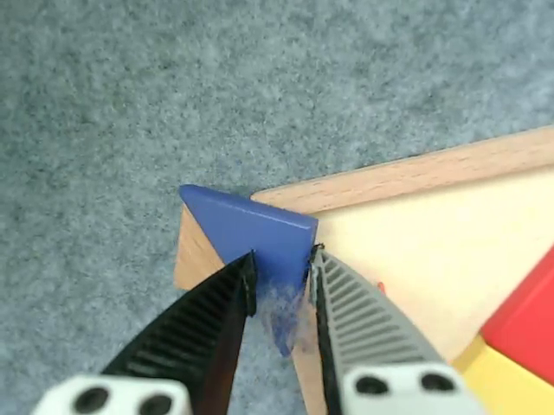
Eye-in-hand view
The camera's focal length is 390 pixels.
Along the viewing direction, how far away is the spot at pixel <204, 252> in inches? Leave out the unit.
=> 5.5
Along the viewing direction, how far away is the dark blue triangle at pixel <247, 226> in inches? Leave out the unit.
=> 5.0
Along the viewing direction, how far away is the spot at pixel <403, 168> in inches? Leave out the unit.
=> 4.6
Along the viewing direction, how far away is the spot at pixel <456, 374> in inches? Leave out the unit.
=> 2.9
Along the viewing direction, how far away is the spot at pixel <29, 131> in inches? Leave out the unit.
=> 5.7
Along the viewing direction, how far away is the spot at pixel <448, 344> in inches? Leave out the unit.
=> 5.2
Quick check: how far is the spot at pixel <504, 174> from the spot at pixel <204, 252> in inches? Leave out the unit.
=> 3.9
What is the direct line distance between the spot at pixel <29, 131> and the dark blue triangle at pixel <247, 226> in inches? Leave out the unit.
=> 3.5
